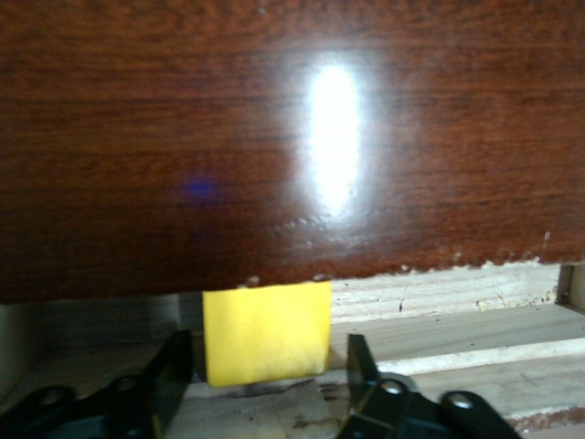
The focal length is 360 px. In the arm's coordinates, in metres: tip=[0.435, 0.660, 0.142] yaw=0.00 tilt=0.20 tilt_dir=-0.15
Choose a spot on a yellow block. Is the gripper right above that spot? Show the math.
Yellow block: at (267, 334)
Spot straight below the gripper: (271, 349)
Offset right in the image: about -0.005 m
Offset up in the image: about 0.018 m
Image right, in the arm's axes = (cos(yaw), sin(yaw)) = (cos(0.00), sin(0.00)) = (1.000, 0.000)
Image up, in the arm's axes = (-sin(yaw), cos(yaw)) = (0.000, 1.000)
Move = offset right * image right + offset up * image up = -0.005 * (1.000, 0.000) + 0.018 * (0.000, 1.000) = (-0.005, 0.018) m
Target = tip + move = (0.435, 0.660) + (-0.005, 0.018) = (0.430, 0.678) m
Distance to move = sqrt((-0.005)^2 + 0.018^2) = 0.019 m
Lined up (within 0.02 m)? 0.019 < 0.02, so yes
